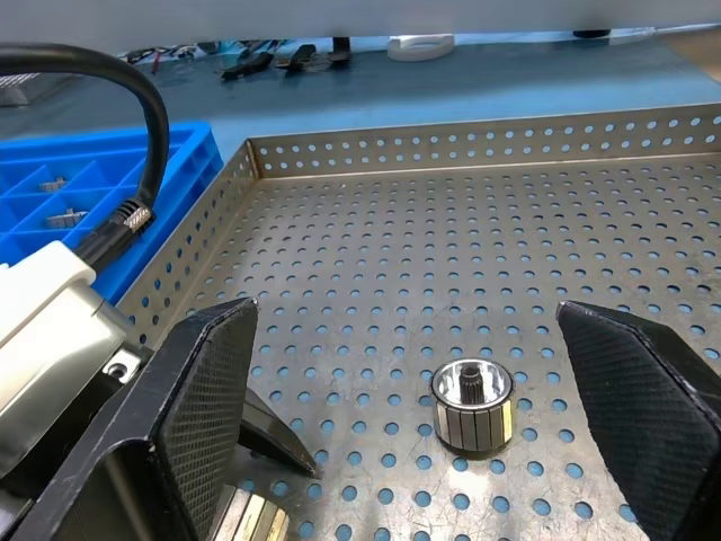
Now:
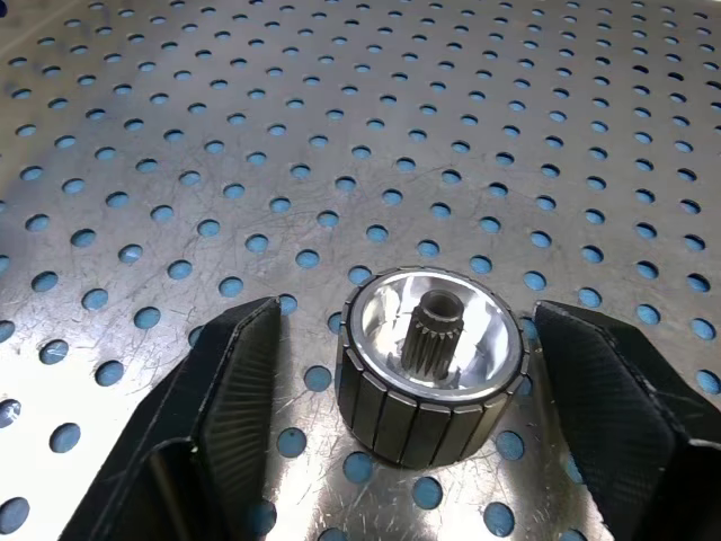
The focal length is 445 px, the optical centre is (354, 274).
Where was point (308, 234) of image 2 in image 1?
[391, 362]
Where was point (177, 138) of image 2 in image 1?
[299, 329]
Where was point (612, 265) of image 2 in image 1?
[555, 332]
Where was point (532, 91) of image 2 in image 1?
[483, 246]
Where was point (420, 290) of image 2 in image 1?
[459, 369]
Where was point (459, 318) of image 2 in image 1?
[478, 374]
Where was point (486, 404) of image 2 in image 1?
[501, 404]
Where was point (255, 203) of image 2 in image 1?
[357, 353]
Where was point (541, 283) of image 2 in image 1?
[520, 352]
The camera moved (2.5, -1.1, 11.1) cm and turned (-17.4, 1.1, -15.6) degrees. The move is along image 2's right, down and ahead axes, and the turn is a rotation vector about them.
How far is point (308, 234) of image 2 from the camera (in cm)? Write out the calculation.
In image 1: (391, 362)
Lens distortion: small
With the camera's turn undone = (391, 362) rotated by (17.4, -1.1, 15.6) degrees = (376, 233)
Shift in x = 376 - 308 = 68 px
Pixels from centre = 376 - 354 = 22 px
Depth = (focal length * move right - pixels from centre * move ahead) / shift = (445 * 2.5 - 22 * 11.1) / 68 = (1112.5 - 244.2) / 68 = 868.3 / 68 = 12.8 cm
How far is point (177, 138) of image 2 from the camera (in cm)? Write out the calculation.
In image 1: (299, 329)
Lens distortion: small
With the camera's turn undone = (299, 329) rotated by (17.4, -1.1, 15.6) degrees = (295, 176)
Shift in x = 295 - 177 = 118 px
Pixels from centre = 295 - 354 = -59 px
Depth = (focal length * move right - pixels from centre * move ahead) / shift = (445 * 2.5 - (-59) * 11.1) / 118 = (1112.5 - (-654.9)) / 118 = 1767.4 / 118 = 15.0 cm
